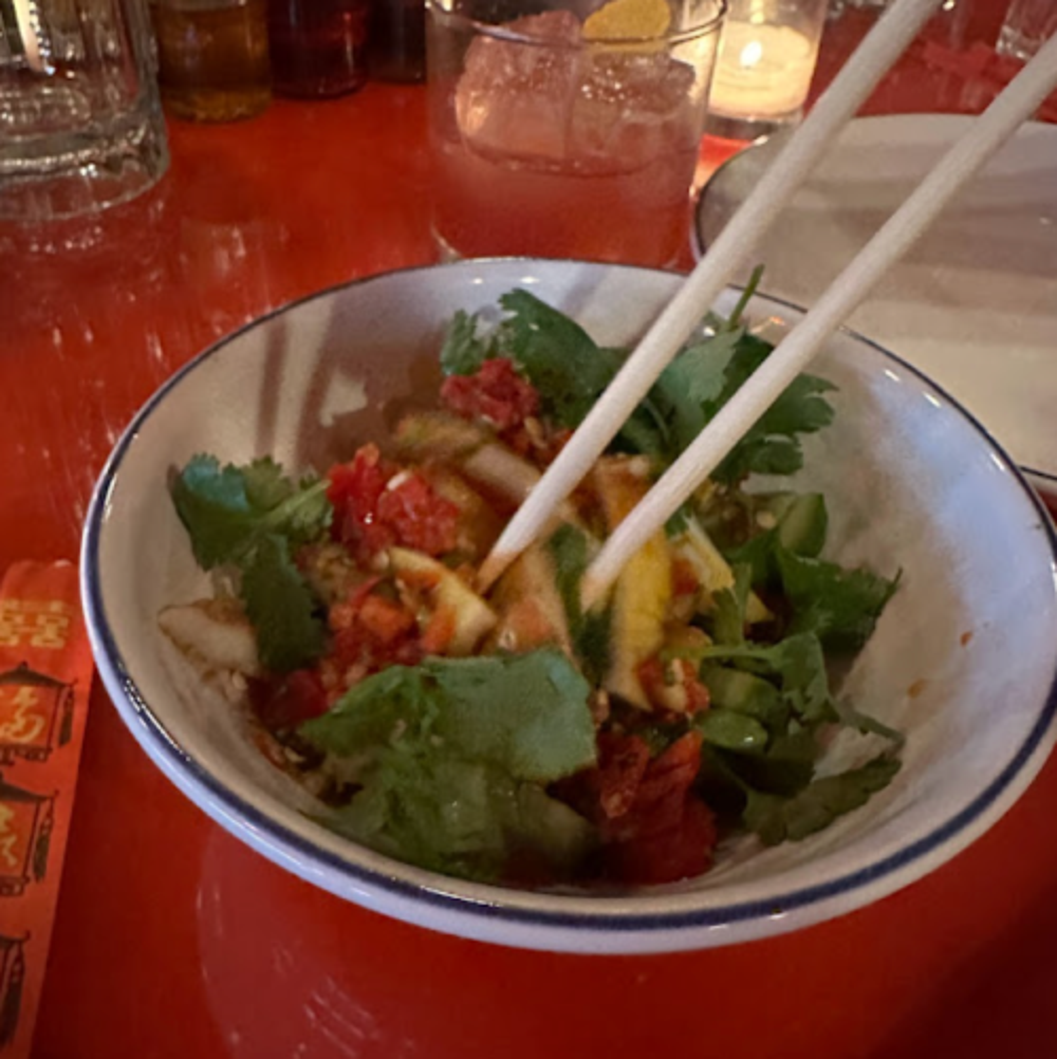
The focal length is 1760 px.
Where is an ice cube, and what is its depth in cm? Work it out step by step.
Location: (521, 89)
Edges: (493, 155), (554, 11)
Apparent size = sqrt((554 - 493)**2 + (155 - 11)**2) = 156 px
True size ~ 3.9 cm
Distance = focal length * true size / apparent size = 1760 * 3.9 / 156 = 44.0 cm
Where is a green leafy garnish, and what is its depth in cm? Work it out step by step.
Location: (464, 759)
Edges: (303, 736), (595, 749)
Apparent size = sqrt((595 - 303)**2 + (749 - 736)**2) = 292 px
True size ~ 4.9 cm
Distance = focal length * true size / apparent size = 1760 * 4.9 / 292 = 29.5 cm
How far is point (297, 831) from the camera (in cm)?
26.8
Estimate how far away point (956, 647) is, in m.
0.322
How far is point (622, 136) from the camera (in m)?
0.449
